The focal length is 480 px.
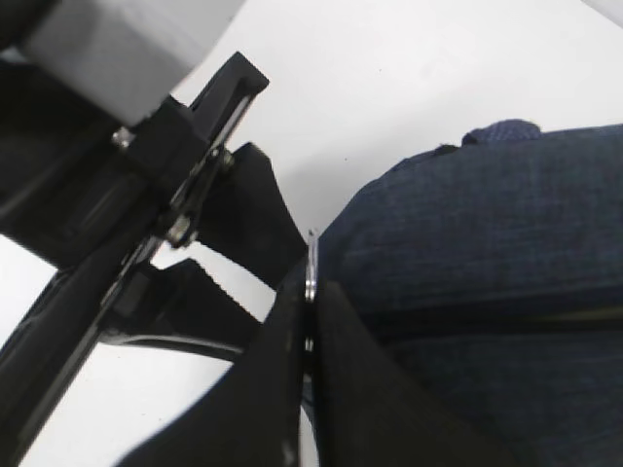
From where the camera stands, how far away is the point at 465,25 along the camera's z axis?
0.443m

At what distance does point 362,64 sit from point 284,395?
38.0 cm

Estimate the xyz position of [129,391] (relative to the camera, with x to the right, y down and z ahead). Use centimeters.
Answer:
(-10.8, 10.3, 28.2)

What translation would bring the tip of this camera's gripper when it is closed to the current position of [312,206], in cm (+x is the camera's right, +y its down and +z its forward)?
(0.1, -3.2, 22.1)

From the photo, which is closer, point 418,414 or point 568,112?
point 418,414

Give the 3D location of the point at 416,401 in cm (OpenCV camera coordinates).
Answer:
(1.5, 2.7, 7.1)

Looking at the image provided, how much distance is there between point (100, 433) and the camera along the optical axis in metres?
0.272

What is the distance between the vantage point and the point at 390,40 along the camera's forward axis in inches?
16.96

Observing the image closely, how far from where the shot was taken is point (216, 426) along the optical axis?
2.53 inches

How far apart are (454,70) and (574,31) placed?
129 mm

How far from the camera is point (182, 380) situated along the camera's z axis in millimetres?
285

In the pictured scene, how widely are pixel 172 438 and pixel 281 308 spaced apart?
42 mm

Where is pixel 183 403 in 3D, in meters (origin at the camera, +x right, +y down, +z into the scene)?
(-0.076, 0.109, 0.279)

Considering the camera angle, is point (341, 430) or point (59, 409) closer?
point (341, 430)

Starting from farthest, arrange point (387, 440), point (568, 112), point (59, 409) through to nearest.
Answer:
point (568, 112) → point (59, 409) → point (387, 440)

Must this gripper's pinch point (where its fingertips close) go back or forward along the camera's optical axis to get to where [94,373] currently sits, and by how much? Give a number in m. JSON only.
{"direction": "forward", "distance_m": 0.166}

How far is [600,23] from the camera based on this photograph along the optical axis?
448mm

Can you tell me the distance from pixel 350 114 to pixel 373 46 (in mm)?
83

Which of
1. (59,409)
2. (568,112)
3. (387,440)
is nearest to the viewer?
(387,440)

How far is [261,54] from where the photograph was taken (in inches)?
16.42

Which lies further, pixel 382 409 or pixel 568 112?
pixel 568 112

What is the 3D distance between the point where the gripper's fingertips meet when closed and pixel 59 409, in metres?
0.231

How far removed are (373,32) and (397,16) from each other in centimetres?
3.4

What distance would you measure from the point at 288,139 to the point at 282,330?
291 mm

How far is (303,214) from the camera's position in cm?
33.9

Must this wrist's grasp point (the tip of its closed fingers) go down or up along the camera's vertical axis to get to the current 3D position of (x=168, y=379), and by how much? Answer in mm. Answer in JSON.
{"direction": "down", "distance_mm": 72}

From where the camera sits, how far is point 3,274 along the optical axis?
1.039 feet
